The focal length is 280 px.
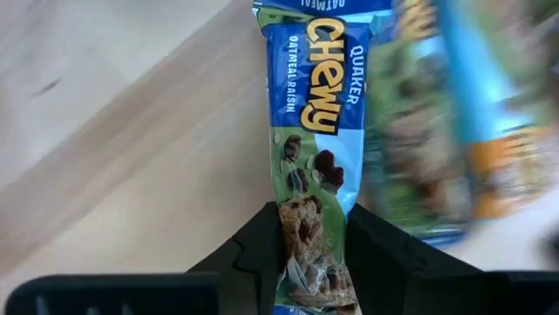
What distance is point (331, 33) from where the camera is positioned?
0.281 feet

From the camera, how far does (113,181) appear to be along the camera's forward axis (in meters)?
0.103

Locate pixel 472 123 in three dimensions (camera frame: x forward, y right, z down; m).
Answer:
(0.108, 0.073, -0.014)

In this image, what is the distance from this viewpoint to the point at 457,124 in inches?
4.23

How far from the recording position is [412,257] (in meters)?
0.063

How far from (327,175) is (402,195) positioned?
4.0 centimetres

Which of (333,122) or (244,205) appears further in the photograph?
(244,205)

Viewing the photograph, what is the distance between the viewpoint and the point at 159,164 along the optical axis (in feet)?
0.341

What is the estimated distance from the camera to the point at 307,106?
0.286 feet

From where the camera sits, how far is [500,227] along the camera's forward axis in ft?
0.398

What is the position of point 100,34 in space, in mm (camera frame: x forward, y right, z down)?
(98, -63, -44)

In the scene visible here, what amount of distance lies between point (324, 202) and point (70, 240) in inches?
3.69

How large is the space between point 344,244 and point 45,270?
0.356ft

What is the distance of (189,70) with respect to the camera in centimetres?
10.2

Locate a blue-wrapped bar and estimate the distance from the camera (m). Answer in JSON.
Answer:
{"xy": [314, 131], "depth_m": 0.087}

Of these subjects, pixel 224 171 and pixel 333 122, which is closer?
pixel 333 122
